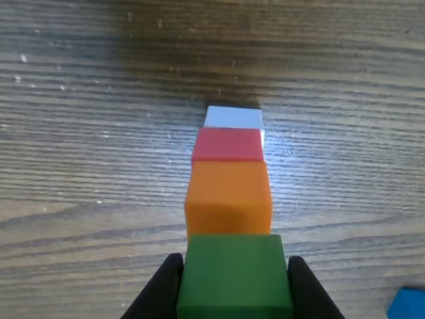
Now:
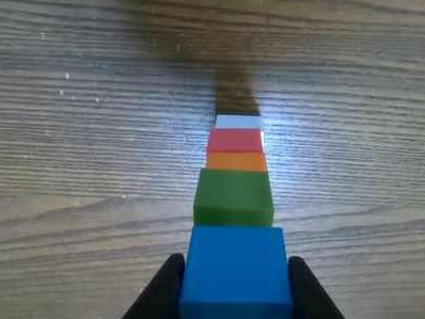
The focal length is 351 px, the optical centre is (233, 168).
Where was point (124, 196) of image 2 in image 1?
[100, 202]
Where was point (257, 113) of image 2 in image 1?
[257, 105]
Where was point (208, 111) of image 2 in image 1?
[198, 103]
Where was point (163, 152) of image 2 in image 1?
[145, 151]
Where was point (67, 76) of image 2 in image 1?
[24, 58]
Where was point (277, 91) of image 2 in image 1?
[281, 78]
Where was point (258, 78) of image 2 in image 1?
[259, 62]
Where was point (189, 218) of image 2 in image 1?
[177, 226]
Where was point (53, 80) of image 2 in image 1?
[7, 63]
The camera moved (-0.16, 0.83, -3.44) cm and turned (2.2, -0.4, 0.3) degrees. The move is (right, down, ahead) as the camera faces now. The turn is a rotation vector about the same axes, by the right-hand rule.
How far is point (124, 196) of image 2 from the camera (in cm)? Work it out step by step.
Match in image 1: (100, 202)
Lens distortion: small
Corrected for the turn = (100, 202) rotated by (-2.2, 0.4, -0.3) degrees = (102, 216)
Shift in x = 102 - 124 = -22 px
Pixels from centre = 102 - 233 = -131 px
Depth = (focal length · move right - pixels from centre · move ahead) / shift = (351 · (-0.16) - (-131) · (-3.44)) / (-22) = (-56.16 - 450.64) / (-22) = -506.8 / (-22) = 23.0 cm
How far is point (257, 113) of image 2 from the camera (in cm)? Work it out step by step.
Match in image 1: (257, 105)
Lens distortion: small
Corrected for the turn = (257, 105) rotated by (-2.2, 0.4, -0.3) degrees = (259, 119)
Shift in y = 119 - 113 = 6 px, too small to triangulate
Depth by eye ≈ 20.3 cm
